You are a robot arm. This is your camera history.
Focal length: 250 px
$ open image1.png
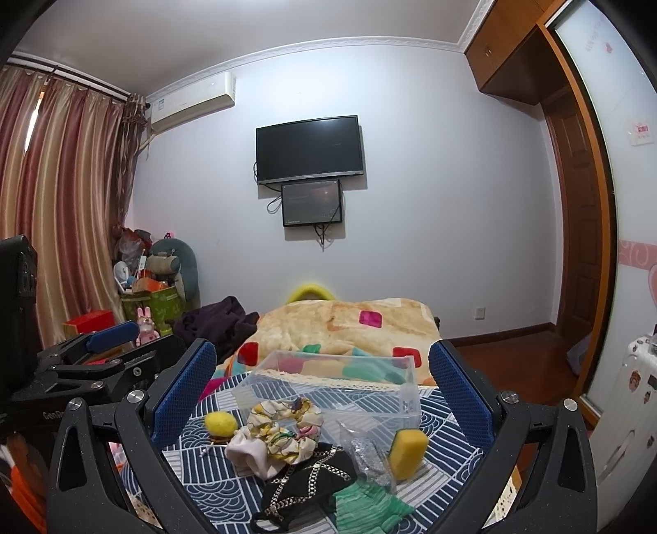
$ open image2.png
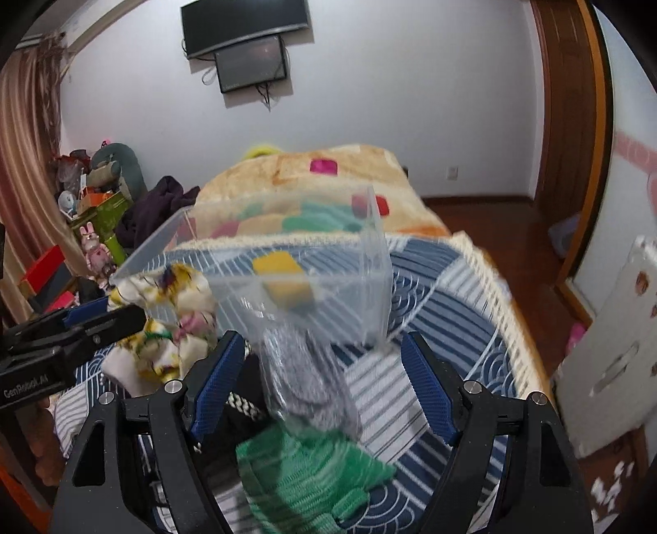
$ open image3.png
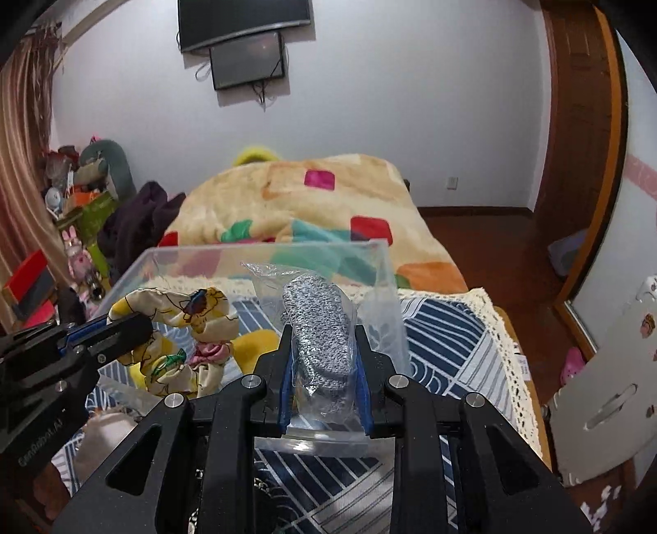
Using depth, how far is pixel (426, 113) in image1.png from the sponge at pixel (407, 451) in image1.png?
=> 1.98 m
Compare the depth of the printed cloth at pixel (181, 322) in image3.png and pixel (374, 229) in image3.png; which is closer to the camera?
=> The printed cloth at pixel (181, 322) in image3.png
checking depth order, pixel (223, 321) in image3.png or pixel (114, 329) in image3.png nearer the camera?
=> Pixel (114, 329) in image3.png
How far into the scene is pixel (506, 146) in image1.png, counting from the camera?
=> 1.41 m
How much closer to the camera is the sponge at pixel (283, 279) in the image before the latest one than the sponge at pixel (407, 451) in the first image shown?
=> 0.05 m
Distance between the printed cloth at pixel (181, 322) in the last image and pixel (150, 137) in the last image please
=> 1.70 m
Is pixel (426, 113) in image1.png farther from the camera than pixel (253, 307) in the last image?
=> Yes
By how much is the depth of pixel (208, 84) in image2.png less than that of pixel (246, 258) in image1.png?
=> 0.70 m
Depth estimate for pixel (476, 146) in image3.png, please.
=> 1.32 m
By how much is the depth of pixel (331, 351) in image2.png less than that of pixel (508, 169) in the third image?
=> 1.24 m
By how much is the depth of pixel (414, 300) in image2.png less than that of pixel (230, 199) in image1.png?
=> 1.53 m
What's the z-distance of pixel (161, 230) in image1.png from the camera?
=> 1.86 m
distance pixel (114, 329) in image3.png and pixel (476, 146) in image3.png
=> 1.90 m
